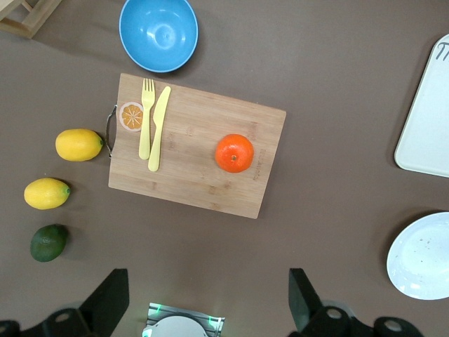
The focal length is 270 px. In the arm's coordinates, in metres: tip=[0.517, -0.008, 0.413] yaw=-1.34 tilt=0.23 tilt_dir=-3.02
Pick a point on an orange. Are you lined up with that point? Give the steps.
Orange: pixel (234, 151)
Going straight down, the gripper lands at: (225, 146)
Offset right in the picture ~ 0.016 m
Offset up in the picture ~ -0.008 m
Picture right, in the arm's axes = (cos(yaw), sin(yaw)) = (cos(-1.34), sin(-1.34)) = (0.229, -0.973)
Picture up, in the arm's axes = (-sin(yaw), cos(yaw)) = (0.973, 0.229)
Move = offset right * picture right + offset up * picture up = 0.016 * (0.229, -0.973) + (-0.008) * (0.973, 0.229) = (-0.004, -0.017) m
New position = tip + move = (0.517, -0.008) + (-0.004, -0.017) = (0.513, -0.025) m
Distance to move = sqrt((-0.004)**2 + (-0.017)**2) = 0.017 m
Lined up (within 0.02 m)? 0.017 < 0.02, so yes
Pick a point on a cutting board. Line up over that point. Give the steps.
Cutting board: pixel (189, 178)
Going straight down, the gripper lands at: (225, 146)
Offset right in the picture ~ -0.078 m
Offset up in the picture ~ -0.079 m
Picture right, in the arm's axes = (cos(yaw), sin(yaw)) = (cos(-1.34), sin(-1.34)) = (0.229, -0.973)
Picture up, in the arm's axes = (-sin(yaw), cos(yaw)) = (0.973, 0.229)
Move = offset right * picture right + offset up * picture up = -0.078 * (0.229, -0.973) + (-0.079) * (0.973, 0.229) = (-0.095, 0.058) m
New position = tip + move = (0.517, -0.008) + (-0.095, 0.058) = (0.422, 0.050) m
Distance to move = sqrt((-0.095)**2 + 0.058**2) = 0.111 m
Lined up to begin with (within 0.02 m)? 0.111 >= 0.02, so no
